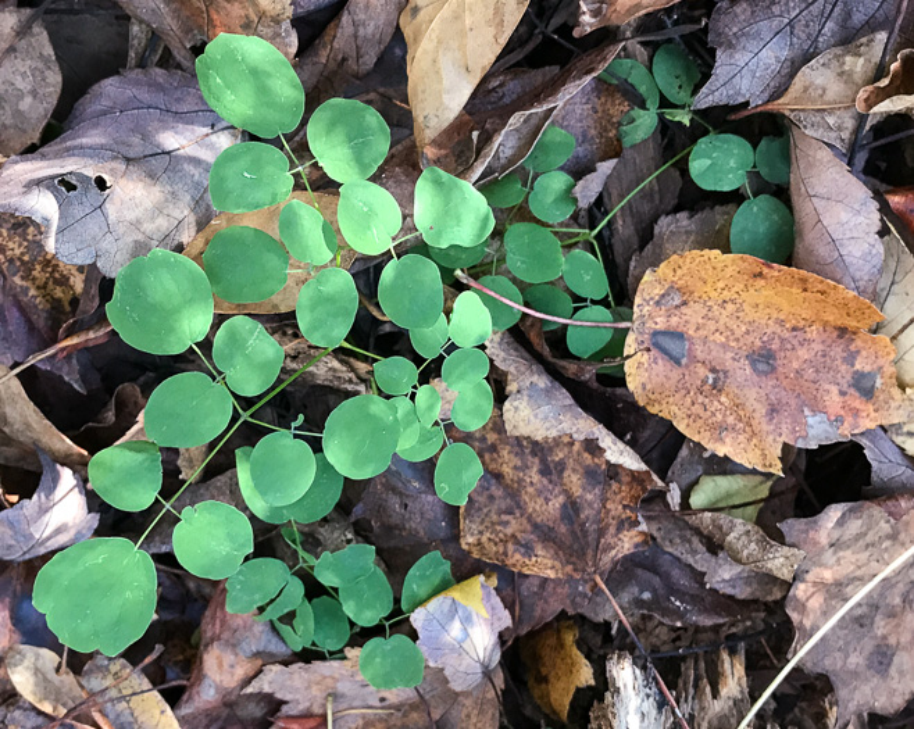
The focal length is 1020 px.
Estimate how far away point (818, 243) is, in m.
0.241
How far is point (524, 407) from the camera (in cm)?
24.7
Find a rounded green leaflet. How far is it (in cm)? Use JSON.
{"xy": [97, 595], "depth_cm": 21.2}
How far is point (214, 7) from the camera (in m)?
0.233
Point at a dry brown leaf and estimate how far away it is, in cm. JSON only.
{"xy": [759, 356], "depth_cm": 24.1}
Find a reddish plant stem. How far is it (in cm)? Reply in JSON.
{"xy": [532, 311], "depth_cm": 23.9}
